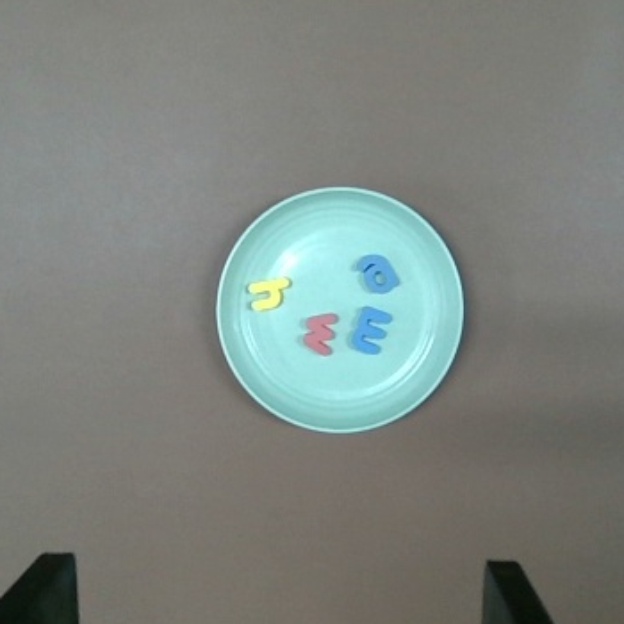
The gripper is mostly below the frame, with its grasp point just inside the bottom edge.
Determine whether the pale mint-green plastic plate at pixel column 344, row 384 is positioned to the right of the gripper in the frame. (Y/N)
Y.
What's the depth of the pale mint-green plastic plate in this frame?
59.1 cm.
